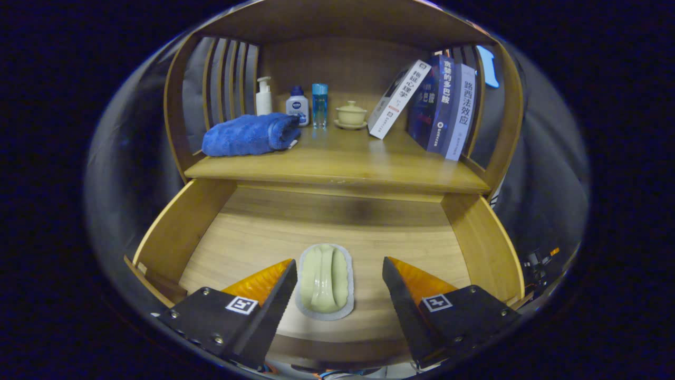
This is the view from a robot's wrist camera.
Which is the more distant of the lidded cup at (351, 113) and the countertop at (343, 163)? lidded cup
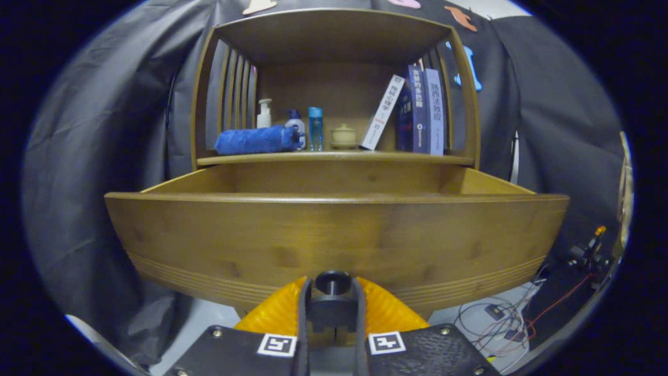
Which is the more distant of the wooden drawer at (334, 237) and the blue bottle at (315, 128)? blue bottle
